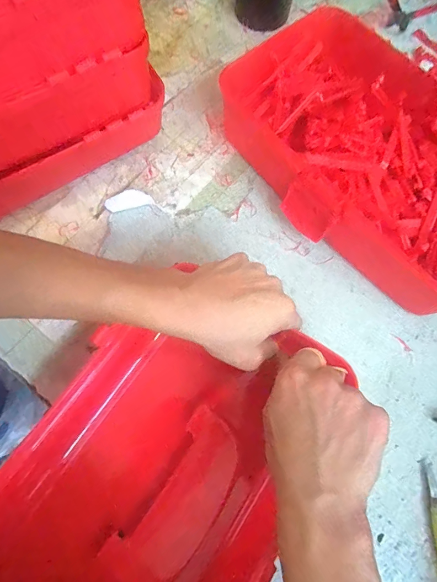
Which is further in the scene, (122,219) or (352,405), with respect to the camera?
(122,219)

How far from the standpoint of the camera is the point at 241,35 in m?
0.490

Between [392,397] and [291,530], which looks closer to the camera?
[291,530]

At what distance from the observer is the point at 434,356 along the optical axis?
38.2 cm

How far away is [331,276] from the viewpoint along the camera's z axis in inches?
15.97

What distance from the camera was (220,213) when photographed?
0.420m

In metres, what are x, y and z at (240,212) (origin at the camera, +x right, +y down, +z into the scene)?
(0.027, -0.096, 0.420)

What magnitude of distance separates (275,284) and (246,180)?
194mm

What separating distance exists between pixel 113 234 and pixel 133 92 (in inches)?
5.97

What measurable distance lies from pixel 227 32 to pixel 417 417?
553mm

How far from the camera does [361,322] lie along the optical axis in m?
0.391

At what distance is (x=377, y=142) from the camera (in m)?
0.385

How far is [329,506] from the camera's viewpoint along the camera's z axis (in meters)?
0.220

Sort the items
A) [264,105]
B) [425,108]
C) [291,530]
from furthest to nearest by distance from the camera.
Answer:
[264,105]
[425,108]
[291,530]

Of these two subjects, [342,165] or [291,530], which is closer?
[291,530]

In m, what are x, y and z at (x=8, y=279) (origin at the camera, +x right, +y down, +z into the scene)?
(-0.138, -0.008, 0.232)

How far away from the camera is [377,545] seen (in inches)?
13.26

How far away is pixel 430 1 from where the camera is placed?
52.5 centimetres

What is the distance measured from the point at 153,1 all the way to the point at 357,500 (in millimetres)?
652

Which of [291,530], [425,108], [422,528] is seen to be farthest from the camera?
[425,108]

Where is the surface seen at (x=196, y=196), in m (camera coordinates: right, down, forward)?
(-0.027, -0.117, 0.424)

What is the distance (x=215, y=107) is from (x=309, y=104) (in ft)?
0.417

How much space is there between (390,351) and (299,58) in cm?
35.8
